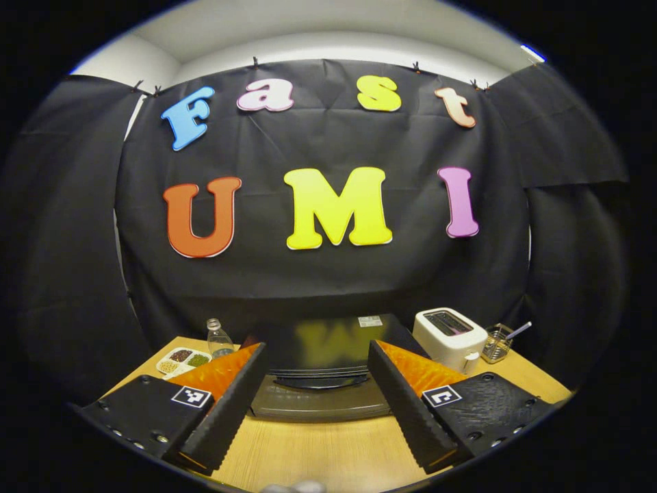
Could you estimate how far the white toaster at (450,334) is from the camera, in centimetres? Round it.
It's roughly 37 centimetres from the lens.

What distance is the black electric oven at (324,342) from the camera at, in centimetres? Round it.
Approximately 35 centimetres.

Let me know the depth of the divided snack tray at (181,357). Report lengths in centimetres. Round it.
Close to 44 centimetres.

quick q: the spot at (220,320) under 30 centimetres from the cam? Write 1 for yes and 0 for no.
0

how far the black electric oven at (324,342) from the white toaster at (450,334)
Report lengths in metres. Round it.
They're about 0.27 metres apart.

